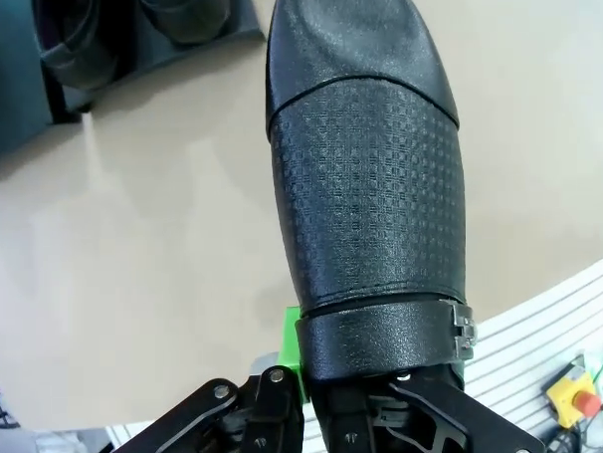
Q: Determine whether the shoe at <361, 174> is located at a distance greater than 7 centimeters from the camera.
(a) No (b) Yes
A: (b)
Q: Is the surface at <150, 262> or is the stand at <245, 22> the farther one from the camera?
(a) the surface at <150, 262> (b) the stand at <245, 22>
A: (a)
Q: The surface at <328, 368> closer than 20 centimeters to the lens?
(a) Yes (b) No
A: (a)
